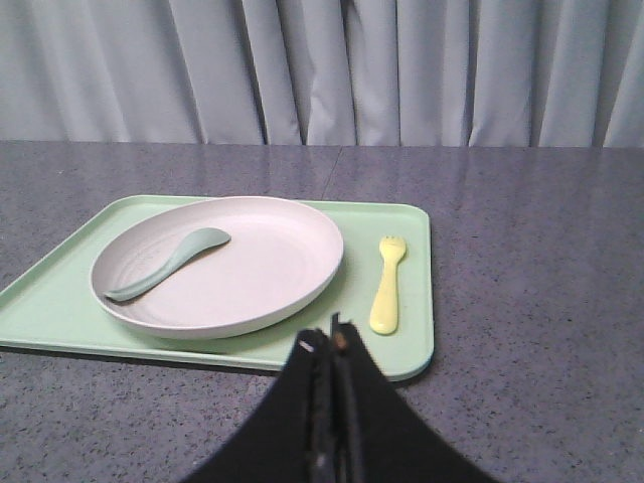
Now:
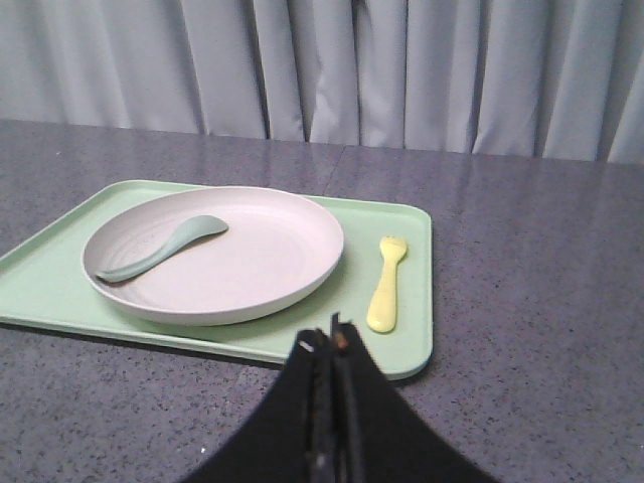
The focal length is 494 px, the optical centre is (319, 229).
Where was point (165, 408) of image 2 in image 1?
[180, 422]
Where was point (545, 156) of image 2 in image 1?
[541, 145]
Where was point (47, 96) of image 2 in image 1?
[47, 115]
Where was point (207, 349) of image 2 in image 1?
[217, 362]
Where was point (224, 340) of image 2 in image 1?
[233, 352]
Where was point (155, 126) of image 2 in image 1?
[154, 138]
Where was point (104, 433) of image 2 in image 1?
[123, 450]
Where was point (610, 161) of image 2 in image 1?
[606, 146]
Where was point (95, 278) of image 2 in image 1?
[103, 298]
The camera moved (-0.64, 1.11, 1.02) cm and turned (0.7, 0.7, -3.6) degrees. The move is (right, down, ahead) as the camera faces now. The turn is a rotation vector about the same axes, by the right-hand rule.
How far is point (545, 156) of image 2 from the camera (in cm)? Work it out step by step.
Same point in image 1: (541, 145)
Lens distortion: small
Without the rotation = (541, 145) rotated by (-0.7, -0.7, 3.6) degrees = (538, 165)
Parallax in y = 165 - 156 = 9 px, too small to triangulate
Depth: about 74.2 cm
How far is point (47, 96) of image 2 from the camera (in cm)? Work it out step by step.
Same point in image 1: (47, 115)
Lens distortion: small
Without the rotation = (47, 115) rotated by (-0.7, -0.7, 3.6) degrees = (47, 104)
Parallax in y = 104 - 96 = 8 px, too small to triangulate
Depth: about 85.4 cm
